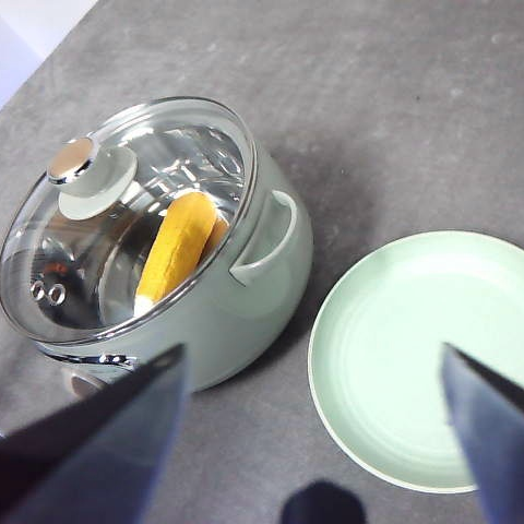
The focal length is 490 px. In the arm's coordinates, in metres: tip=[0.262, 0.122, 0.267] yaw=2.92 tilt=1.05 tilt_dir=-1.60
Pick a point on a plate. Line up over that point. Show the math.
Plate: pixel (421, 338)
Where the gripper would land: (432, 521)
Error right in the image ≈ 0.011 m, ignoring height (the point only appears left of the landing spot because of the viewpoint)
Error up in the image ≈ 0.128 m
Image right, in the arm's axes = (cos(yaw), sin(yaw)) = (cos(2.92), sin(2.92)) = (-0.976, 0.220)
Image up, in the arm's axes = (-sin(yaw), cos(yaw)) = (-0.220, -0.976)
Move = error right · image right + error up · image up = 0.011 · (-0.976, 0.220) + 0.128 · (-0.220, -0.976) = (-0.039, -0.123) m
Goal = tip + move = (0.262, 0.122) + (-0.039, -0.123) = (0.223, -0.001) m
Distance to move = √((-0.039)² + (-0.123)²) = 0.129 m
Lined up before the move (within 0.02 m)? 0.129 ≥ 0.02, so no
